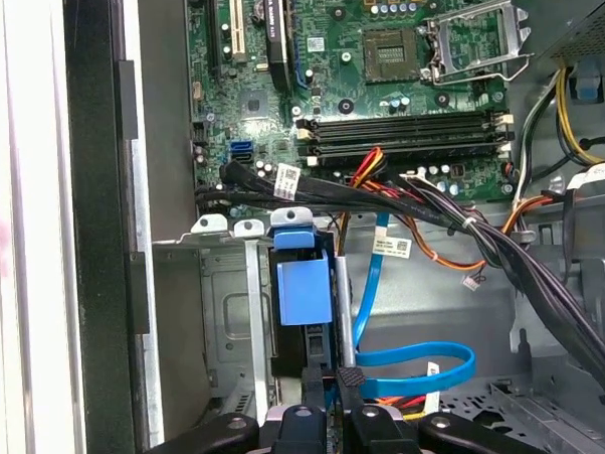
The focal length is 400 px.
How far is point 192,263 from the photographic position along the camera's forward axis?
29.8 centimetres

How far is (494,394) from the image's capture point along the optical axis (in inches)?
11.58

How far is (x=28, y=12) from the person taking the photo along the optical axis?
338 millimetres

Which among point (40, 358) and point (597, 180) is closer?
point (597, 180)

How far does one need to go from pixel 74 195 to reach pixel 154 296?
4.8 centimetres

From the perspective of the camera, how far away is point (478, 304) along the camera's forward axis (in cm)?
31.6

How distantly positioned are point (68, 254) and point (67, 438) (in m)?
0.149

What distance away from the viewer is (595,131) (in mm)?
315

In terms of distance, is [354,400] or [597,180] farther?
[597,180]

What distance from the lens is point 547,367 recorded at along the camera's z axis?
0.283 m

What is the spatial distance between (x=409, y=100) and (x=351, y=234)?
11.3cm

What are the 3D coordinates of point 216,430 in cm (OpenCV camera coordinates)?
(-2.3, 5.4, 10.4)

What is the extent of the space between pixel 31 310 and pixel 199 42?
25.6cm

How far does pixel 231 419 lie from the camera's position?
109mm

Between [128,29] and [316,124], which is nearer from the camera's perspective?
[128,29]

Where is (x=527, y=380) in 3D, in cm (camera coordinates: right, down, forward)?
(17.6, 12.0, 30.8)

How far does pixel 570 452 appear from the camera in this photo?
20.7cm
